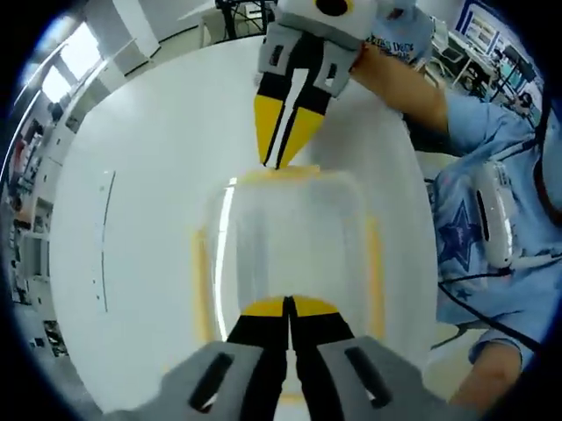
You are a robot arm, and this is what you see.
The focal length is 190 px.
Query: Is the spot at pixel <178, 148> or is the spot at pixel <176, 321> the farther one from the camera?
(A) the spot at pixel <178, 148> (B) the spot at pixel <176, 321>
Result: (A)
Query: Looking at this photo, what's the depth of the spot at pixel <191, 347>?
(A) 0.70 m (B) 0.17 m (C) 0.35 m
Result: (B)
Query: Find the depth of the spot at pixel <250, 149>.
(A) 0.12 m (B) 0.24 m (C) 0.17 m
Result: (B)
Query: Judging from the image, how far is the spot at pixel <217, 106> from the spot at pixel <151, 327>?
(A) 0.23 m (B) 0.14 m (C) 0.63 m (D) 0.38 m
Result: (D)
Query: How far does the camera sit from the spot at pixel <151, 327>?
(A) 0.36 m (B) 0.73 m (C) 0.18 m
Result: (C)
